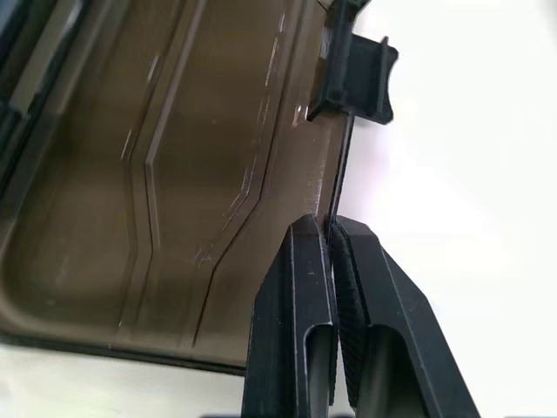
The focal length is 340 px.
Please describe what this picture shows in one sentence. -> A black two-jawed gripper is closed around the edge of a brownish, translucent plastic panel with moulded ridges and a black clip, against a bright white background.
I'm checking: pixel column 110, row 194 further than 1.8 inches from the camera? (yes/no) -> yes
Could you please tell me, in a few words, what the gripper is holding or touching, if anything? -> The edge of a brownish plastic panel
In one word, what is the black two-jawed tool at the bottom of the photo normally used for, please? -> Gripping
